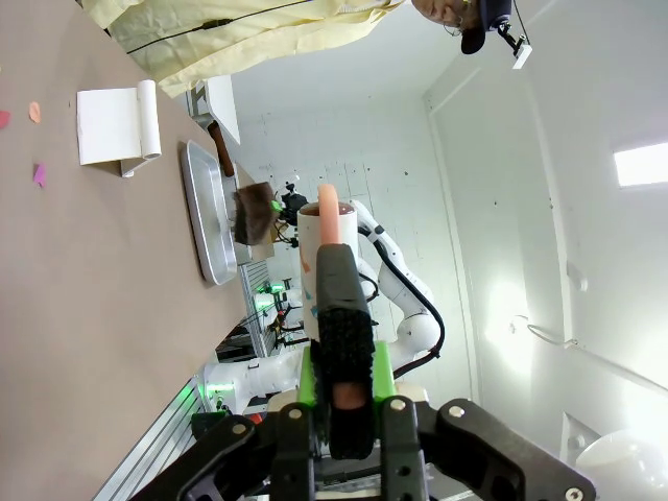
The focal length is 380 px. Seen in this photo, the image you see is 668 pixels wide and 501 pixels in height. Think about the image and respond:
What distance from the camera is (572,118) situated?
212.0 cm

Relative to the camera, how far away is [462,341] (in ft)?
14.709

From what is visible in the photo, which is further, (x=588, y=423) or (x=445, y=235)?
(x=445, y=235)

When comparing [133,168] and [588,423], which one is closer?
[133,168]

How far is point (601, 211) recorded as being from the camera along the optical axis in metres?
2.069

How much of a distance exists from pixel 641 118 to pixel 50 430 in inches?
101.06

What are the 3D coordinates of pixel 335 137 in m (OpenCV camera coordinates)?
(-0.069, -1.586, 4.317)

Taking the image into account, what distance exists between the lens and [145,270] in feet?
1.756

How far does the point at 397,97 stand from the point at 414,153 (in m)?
0.733

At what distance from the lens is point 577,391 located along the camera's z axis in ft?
8.255

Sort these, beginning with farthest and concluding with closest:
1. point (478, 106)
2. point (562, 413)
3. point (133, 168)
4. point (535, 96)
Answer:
point (478, 106), point (562, 413), point (535, 96), point (133, 168)

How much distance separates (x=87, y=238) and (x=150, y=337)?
7.50 inches

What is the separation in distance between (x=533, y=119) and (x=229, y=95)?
226.8 centimetres

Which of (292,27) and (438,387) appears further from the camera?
(438,387)

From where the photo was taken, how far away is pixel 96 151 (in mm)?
387

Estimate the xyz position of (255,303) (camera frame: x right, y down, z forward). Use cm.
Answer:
(-50.5, 19.5, 216.4)

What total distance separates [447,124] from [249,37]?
12.321 ft

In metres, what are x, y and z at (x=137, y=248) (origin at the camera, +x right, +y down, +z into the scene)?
(-0.311, -0.032, 0.518)

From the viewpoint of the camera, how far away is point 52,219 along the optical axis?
0.314 m

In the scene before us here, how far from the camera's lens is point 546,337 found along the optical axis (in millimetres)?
2895

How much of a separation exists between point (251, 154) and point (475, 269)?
115.95 inches

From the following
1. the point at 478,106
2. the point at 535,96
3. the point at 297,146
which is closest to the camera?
the point at 535,96

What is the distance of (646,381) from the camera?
1.793 meters
